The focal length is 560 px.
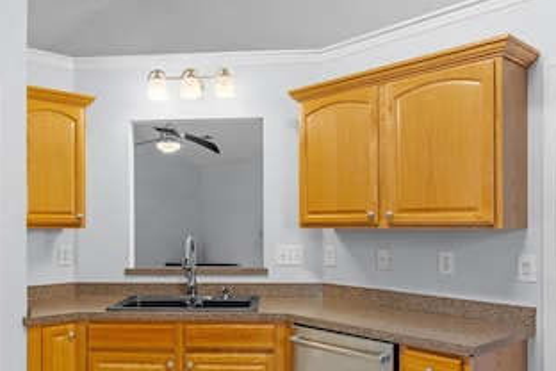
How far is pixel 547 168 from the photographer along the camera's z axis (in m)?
2.62

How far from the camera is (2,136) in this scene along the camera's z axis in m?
2.55

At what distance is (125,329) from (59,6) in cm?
195

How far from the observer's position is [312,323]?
2.70m

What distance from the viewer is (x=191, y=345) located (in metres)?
2.78

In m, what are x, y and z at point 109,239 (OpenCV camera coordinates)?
(-1.08, 0.35, 3.47)

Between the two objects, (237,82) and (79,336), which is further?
(237,82)

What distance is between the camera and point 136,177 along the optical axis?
356 centimetres

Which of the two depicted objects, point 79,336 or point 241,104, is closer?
point 79,336

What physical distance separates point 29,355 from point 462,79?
2.39 metres

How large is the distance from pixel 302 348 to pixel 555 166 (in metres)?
1.40

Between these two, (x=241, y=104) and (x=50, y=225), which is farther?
(x=241, y=104)

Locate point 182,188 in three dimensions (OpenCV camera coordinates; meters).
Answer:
(-0.63, 0.02, 3.60)

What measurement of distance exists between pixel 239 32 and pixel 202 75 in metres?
0.36

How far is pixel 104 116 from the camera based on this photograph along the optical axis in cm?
356

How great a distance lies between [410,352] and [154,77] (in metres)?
2.13

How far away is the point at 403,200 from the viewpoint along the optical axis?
109 inches

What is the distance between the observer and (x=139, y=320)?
2.76 m

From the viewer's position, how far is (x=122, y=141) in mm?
3550

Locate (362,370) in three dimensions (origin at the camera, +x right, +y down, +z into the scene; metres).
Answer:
(0.37, 0.82, 2.48)

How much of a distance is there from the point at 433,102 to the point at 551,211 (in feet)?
2.29
